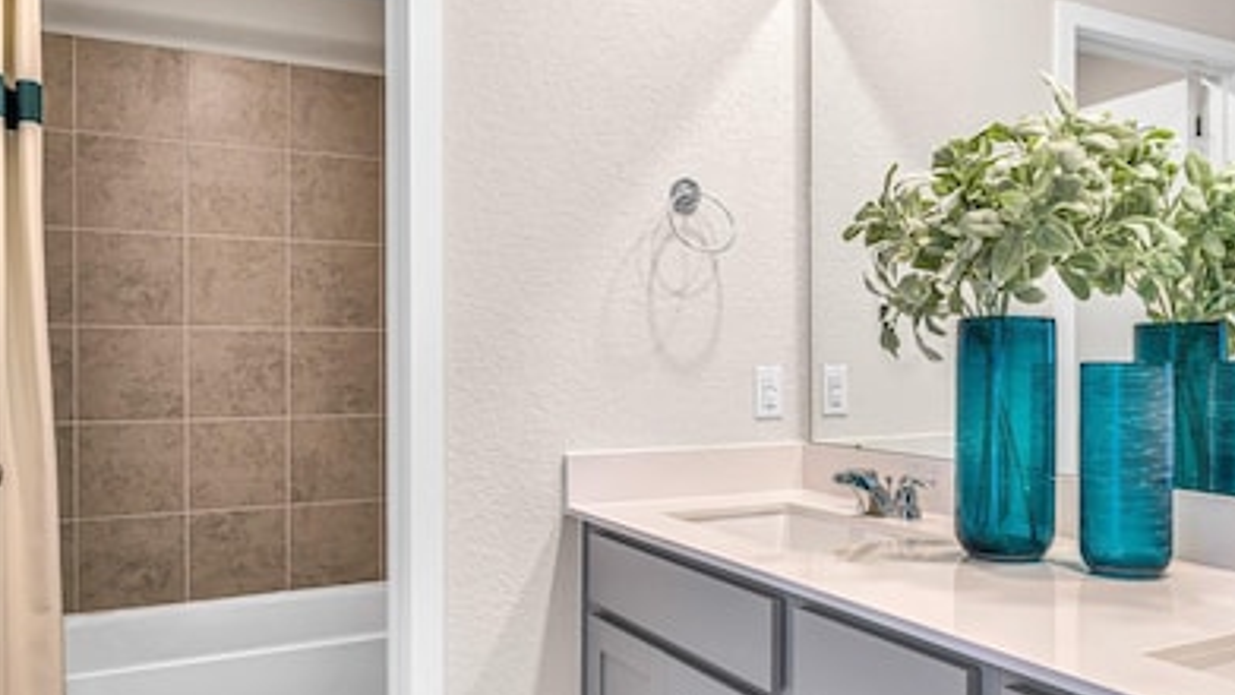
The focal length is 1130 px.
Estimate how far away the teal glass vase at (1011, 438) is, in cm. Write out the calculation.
Opposite edges: (1005, 315), (1005, 562)
True size ≈ 35.2 cm
Size in the image = 562 − 315 = 247 px
Distance from the camera = focal length × true size / size in the image = 1130 × 35.2 / 247 = 161.0 cm
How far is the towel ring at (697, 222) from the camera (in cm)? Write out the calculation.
Opposite edges: (696, 179), (696, 253)
True size ≈ 14.7 cm
Size in the image = 253 − 179 = 74 px
Distance from the camera = focal length × true size / size in the image = 1130 × 14.7 / 74 = 224.5 cm
